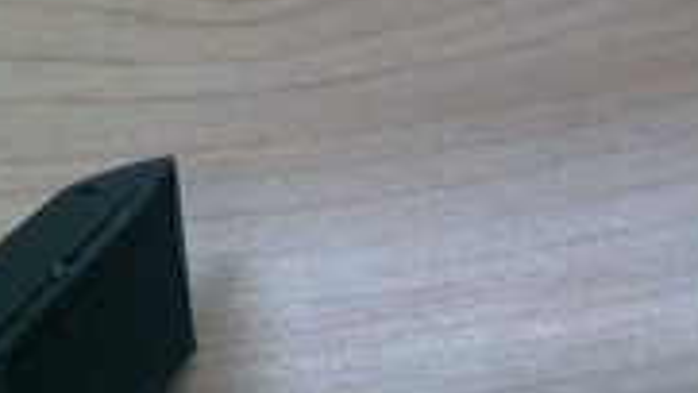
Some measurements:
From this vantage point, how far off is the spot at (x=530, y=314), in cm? 10.2
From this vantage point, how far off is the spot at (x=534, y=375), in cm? 9.9
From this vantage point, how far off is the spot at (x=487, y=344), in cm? 10.1
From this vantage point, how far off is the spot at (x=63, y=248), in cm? 7.3
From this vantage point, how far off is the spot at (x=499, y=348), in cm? 10.0
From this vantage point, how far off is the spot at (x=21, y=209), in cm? 11.6
